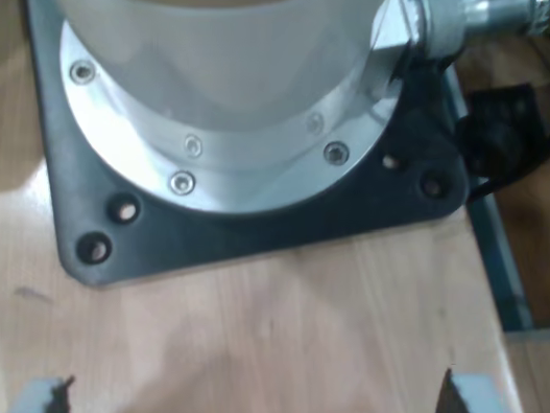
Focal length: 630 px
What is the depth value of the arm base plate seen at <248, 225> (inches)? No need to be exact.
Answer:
9
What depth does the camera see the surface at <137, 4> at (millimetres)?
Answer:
125
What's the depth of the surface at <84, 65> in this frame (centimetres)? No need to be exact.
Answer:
22
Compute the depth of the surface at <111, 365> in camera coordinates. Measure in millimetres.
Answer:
215
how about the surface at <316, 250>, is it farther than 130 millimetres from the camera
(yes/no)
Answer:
yes
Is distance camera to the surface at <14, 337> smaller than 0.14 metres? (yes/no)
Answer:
no
